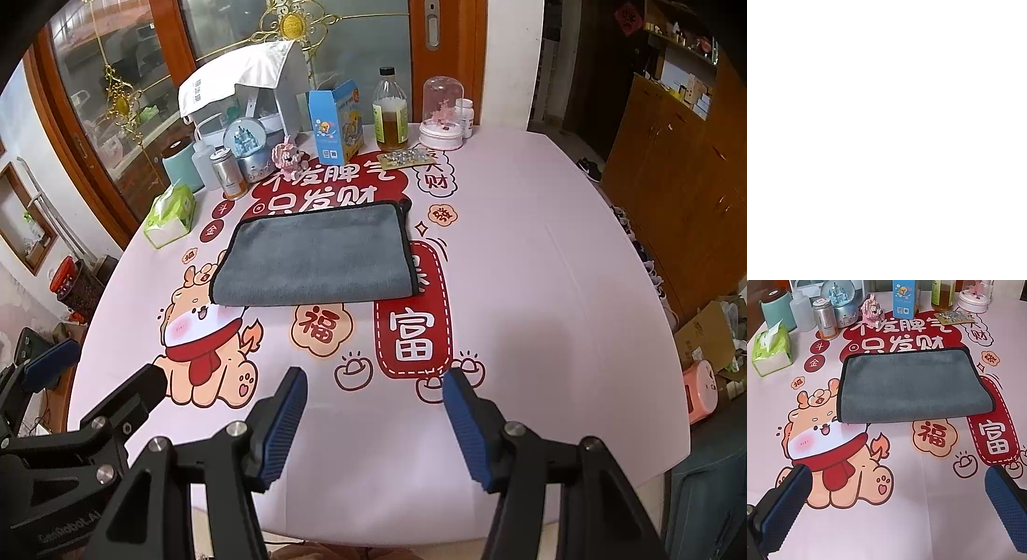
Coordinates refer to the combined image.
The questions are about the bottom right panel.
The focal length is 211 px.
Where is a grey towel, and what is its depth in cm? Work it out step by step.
Pixel: (914, 387)
Opposite edges: (837, 390), (983, 382)
Size in the image = sqrt((983 - 837)^2 + (390 - 382)^2) = 146 px
Real size: about 29.6 cm
Depth = focal length * real size / size in the image = 211 * 29.6 / 146 = 42.8 cm
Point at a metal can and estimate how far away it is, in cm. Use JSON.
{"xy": [825, 317], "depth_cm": 48.5}
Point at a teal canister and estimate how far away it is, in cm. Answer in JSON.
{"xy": [778, 309], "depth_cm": 51.0}
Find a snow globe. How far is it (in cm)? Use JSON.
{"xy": [841, 300], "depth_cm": 52.4}
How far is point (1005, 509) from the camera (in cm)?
8.4
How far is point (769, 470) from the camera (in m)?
0.327
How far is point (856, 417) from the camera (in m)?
0.365
